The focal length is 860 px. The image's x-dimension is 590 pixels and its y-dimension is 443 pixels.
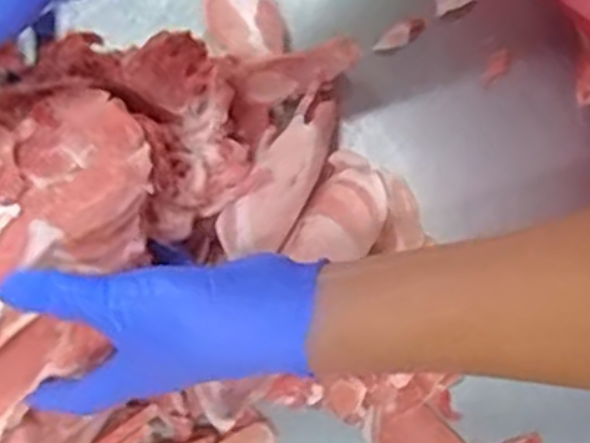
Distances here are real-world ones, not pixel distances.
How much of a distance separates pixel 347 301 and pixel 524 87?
0.933ft

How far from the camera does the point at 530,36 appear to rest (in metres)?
0.616

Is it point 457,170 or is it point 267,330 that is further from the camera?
point 457,170

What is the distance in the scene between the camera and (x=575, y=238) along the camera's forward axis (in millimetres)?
358

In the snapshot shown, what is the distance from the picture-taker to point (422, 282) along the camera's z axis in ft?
1.251

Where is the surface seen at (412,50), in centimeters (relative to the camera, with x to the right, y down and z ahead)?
(8.5, -12.3, 62.6)

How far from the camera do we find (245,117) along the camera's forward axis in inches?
23.94

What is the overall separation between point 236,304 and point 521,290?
13.3 cm

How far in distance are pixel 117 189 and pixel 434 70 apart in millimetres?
258

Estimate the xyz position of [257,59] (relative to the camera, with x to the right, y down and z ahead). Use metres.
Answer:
(-0.026, -0.117, 0.639)

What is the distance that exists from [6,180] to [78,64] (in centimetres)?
9.8

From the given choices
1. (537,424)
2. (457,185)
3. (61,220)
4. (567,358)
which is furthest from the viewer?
(457,185)

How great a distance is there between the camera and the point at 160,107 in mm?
557

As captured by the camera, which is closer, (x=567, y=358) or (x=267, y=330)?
(x=567, y=358)

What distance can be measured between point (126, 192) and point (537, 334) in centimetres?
24.2

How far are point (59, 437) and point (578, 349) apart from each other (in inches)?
13.36

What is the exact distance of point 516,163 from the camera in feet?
1.959

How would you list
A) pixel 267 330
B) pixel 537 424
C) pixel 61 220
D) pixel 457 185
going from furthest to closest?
pixel 457 185 → pixel 537 424 → pixel 61 220 → pixel 267 330

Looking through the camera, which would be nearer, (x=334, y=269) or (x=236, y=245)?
(x=334, y=269)

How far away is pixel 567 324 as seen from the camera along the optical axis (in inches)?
13.52

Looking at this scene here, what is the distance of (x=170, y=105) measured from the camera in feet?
1.833

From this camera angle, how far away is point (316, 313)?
1.321 ft

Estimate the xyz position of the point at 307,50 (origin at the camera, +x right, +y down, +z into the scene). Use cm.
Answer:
(1.0, -12.2, 63.1)
